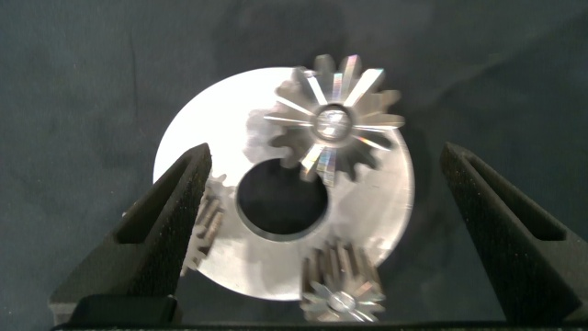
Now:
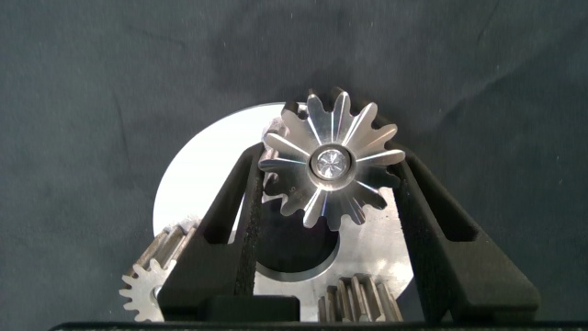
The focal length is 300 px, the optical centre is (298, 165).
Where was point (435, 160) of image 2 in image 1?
[427, 137]
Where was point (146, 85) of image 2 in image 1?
[164, 33]
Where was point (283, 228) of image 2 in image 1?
[277, 190]
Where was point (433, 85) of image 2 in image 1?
[432, 65]
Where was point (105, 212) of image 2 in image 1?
[106, 155]
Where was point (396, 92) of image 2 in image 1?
[398, 68]
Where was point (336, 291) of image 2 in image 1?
[321, 253]
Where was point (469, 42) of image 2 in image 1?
[469, 29]
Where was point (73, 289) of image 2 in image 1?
[65, 230]
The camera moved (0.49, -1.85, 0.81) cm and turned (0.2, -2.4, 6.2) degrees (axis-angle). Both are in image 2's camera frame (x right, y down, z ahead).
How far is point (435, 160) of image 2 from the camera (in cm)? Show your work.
In image 1: (427, 137)
Lens distortion: small
With the camera's turn undone = (427, 137) rotated by (-0.2, 2.4, -6.2) degrees = (438, 123)
Disparity in y = 123 - 160 = -37 px
Pixels from centre = 123 - 165 = -42 px
Depth = (focal length * move down - pixels from centre * move ahead) / disparity = (300 * (-1.85) - (-42) * 0.81) / (-37) = (-555 - (-34.02)) / (-37) = -520.98 / (-37) = 14.1 cm
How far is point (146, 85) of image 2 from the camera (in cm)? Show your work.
In image 1: (164, 33)
Lens distortion: small
With the camera's turn undone = (164, 33) rotated by (-0.2, 2.4, -6.2) degrees = (166, 51)
Disparity in y = 51 - 85 = -34 px
Pixels from centre = 51 - 165 = -114 px
Depth = (focal length * move down - pixels from centre * move ahead) / disparity = (300 * (-1.85) - (-114) * 0.81) / (-34) = (-555 - (-92.34)) / (-34) = -462.66 / (-34) = 13.6 cm
